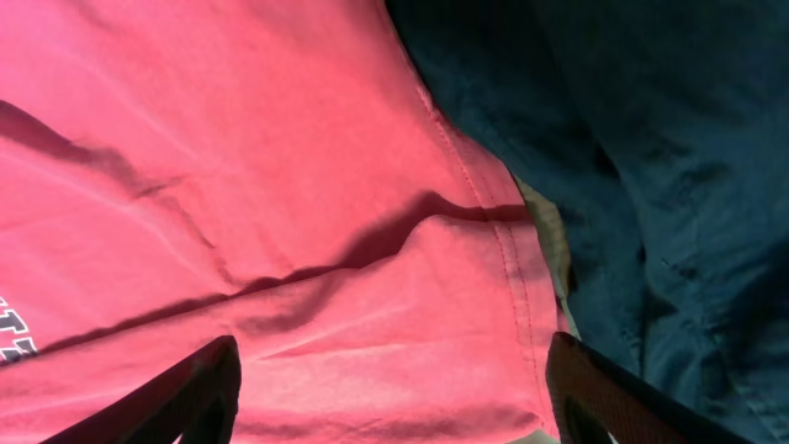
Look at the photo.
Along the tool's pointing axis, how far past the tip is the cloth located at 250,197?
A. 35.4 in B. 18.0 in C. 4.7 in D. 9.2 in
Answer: C
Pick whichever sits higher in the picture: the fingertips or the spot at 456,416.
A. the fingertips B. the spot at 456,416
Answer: A
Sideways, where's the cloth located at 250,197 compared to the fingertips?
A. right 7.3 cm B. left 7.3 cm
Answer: B
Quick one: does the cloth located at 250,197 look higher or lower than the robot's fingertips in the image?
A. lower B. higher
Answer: B
